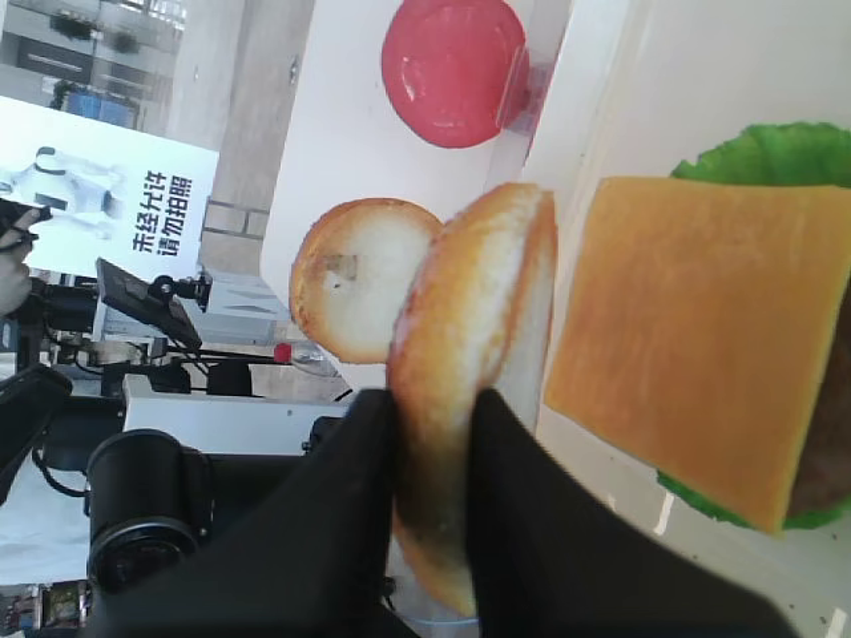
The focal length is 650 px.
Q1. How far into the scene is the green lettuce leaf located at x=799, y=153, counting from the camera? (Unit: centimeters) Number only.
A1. 19.5

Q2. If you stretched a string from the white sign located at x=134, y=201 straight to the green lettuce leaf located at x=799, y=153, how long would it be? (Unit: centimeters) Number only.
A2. 295.2

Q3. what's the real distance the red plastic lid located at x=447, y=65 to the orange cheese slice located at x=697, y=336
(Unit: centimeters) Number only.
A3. 19.9

